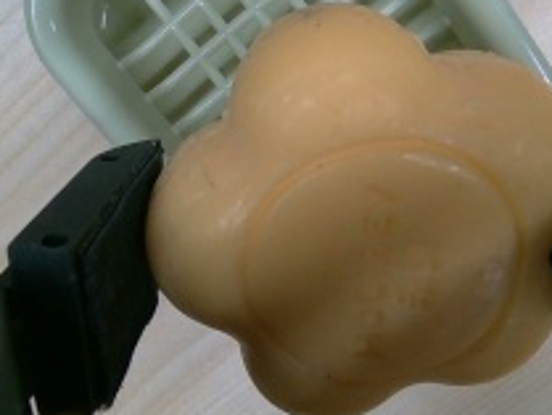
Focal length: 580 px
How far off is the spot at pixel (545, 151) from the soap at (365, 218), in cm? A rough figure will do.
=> 3 cm.
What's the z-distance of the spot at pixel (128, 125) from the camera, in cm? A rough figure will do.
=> 13 cm.
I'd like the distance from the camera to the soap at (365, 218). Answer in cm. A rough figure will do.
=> 7 cm.
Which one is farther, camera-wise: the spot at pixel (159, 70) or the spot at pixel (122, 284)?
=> The spot at pixel (159, 70).
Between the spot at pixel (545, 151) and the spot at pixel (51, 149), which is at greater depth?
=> The spot at pixel (51, 149).
